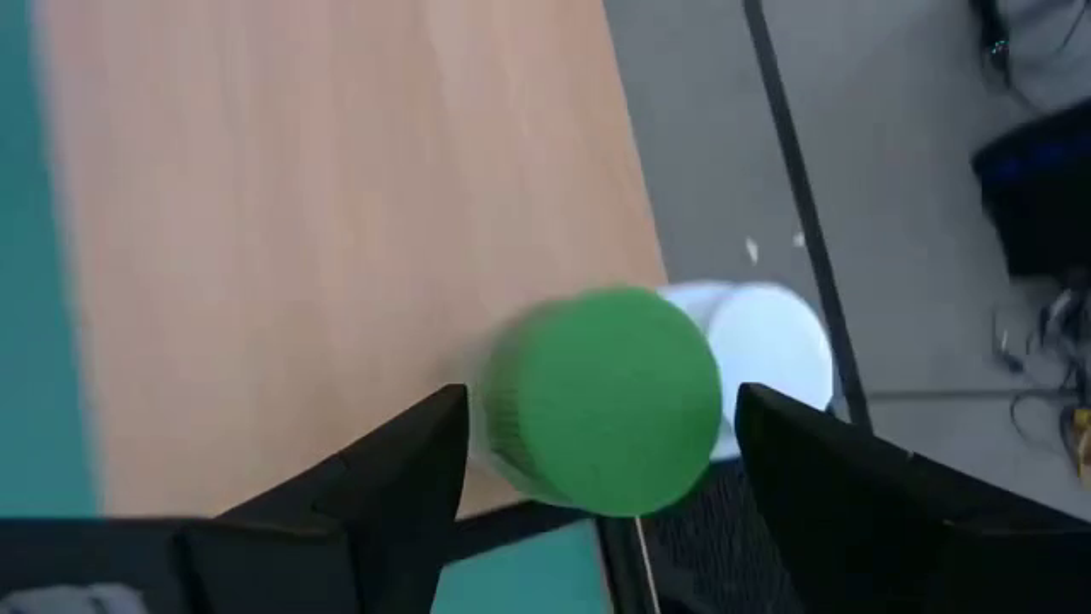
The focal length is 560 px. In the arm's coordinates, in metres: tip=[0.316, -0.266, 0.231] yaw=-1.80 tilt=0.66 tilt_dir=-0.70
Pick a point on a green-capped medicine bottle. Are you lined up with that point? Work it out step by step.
Green-capped medicine bottle: pixel (600, 401)
Where the gripper would land, going straight down: (600, 405)
Gap right in the image ≈ -0.002 m
Gap up in the image ≈ 0.001 m
Image right, in the arm's axes = (cos(yaw), sin(yaw)) = (cos(-1.80), sin(-1.80)) = (-0.227, -0.974)
Image up, in the arm's axes = (-sin(yaw), cos(yaw)) = (0.974, -0.227)
Move = gap right × image right + gap up × image up = -0.002 × (-0.227, -0.974) + 0.001 × (0.974, -0.227) = (0.001, 0.002) m
Goal = tip + move = (0.316, -0.266) + (0.001, 0.002) = (0.317, -0.264) m
Length of the move = √(0.001² + 0.002²) = 0.002 m
Lined up (within 0.02 m)? 0.002 < 0.02, so yes
